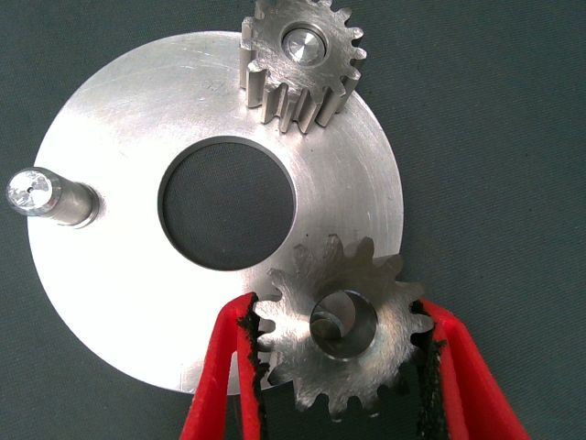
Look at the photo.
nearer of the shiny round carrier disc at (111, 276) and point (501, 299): The shiny round carrier disc at (111, 276).
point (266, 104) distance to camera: 11.3 cm.
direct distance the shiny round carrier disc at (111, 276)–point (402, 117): 12.6 cm.
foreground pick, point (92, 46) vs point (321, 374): Point (321, 374).
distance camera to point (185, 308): 12.2 cm.
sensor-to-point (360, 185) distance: 13.6 cm.
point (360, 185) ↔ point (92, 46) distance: 11.3 cm.
